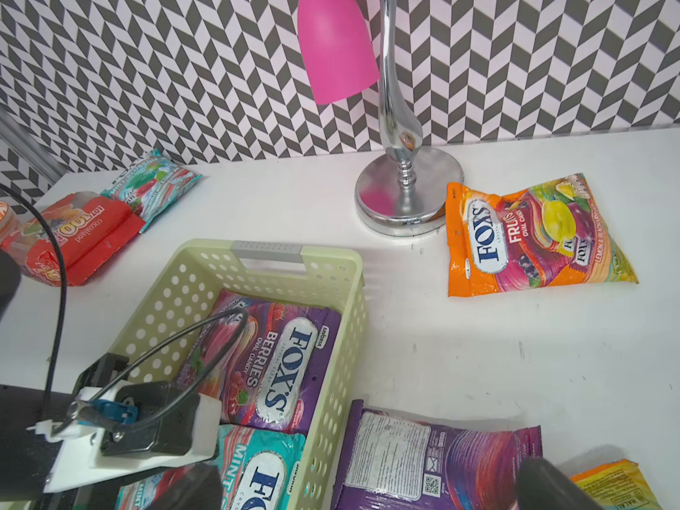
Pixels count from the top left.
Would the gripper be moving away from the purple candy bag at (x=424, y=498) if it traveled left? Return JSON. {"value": true}
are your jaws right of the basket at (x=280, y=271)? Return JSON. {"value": true}
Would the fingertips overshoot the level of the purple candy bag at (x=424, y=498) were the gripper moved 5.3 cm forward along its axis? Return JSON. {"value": false}
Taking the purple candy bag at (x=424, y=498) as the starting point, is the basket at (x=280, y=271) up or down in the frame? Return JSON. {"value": "up"}
